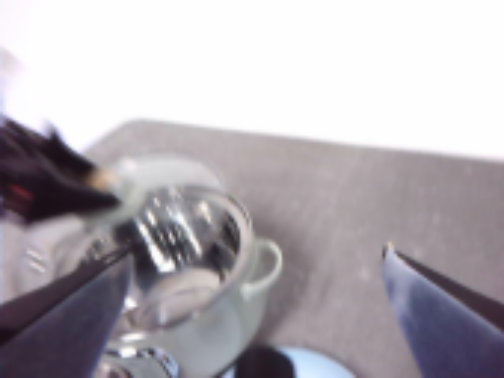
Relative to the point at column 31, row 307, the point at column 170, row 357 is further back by 0.28m.
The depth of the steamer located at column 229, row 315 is 0.39m.
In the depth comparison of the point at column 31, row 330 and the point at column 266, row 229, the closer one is the point at column 31, row 330.
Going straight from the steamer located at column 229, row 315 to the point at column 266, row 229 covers 0.25m.
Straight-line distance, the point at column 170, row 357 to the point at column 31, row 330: 0.33m.
